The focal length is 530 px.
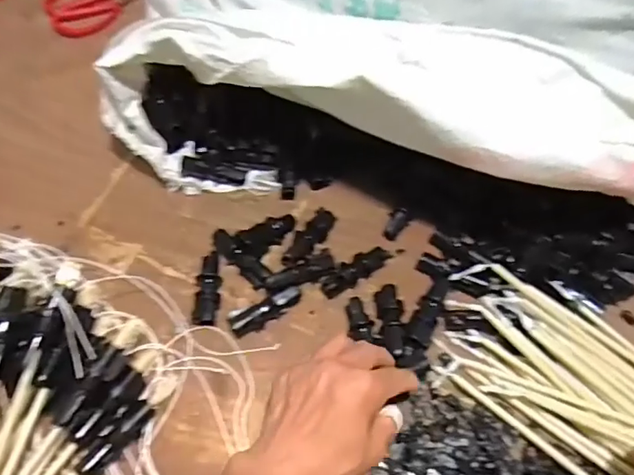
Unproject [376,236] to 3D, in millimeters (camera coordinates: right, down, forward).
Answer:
(58, -1, 518)

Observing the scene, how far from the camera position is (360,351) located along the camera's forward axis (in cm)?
38.7

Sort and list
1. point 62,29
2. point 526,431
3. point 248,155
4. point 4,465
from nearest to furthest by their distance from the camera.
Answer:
point 4,465 < point 526,431 < point 248,155 < point 62,29

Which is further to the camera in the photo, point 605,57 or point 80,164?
point 80,164

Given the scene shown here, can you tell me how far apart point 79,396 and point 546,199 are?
443mm

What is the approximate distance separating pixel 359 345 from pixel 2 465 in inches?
10.39

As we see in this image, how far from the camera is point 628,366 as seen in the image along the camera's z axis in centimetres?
43.6

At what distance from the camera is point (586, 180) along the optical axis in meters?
0.40

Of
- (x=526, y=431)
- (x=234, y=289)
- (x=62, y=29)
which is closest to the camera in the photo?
(x=526, y=431)

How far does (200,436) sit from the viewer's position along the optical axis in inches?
16.33

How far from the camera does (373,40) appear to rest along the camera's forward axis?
0.42 meters

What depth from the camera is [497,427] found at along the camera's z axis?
42.7cm

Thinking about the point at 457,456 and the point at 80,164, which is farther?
the point at 80,164

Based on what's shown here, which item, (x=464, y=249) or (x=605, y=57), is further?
(x=464, y=249)

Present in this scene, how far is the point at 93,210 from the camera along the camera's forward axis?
1.691ft

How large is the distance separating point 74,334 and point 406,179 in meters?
0.33

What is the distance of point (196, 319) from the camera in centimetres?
44.9

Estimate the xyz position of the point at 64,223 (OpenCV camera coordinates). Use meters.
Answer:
(-0.240, -0.013, 0.504)

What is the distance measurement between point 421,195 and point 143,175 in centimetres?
28.0

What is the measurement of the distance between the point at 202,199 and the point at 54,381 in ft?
0.70

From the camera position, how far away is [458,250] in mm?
495

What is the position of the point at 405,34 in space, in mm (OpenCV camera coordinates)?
(71, -163, 429)

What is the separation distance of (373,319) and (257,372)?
0.356 ft
